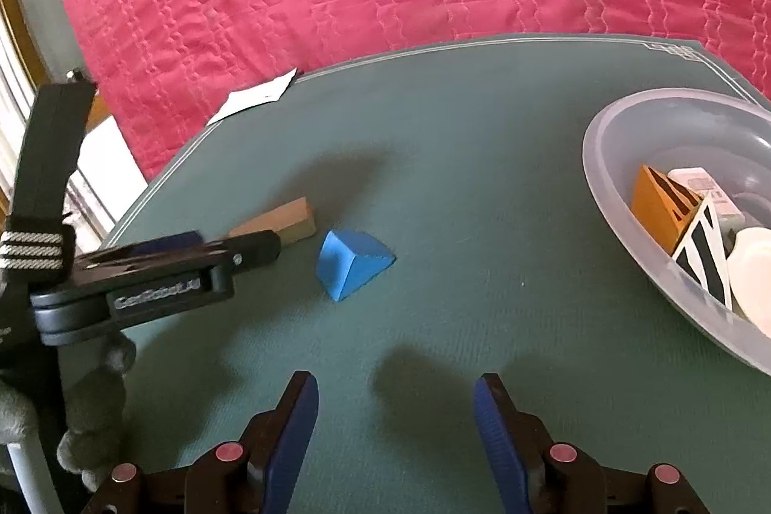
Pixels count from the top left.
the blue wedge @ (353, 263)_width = 3.7 cm
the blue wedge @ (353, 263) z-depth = 18.3 cm
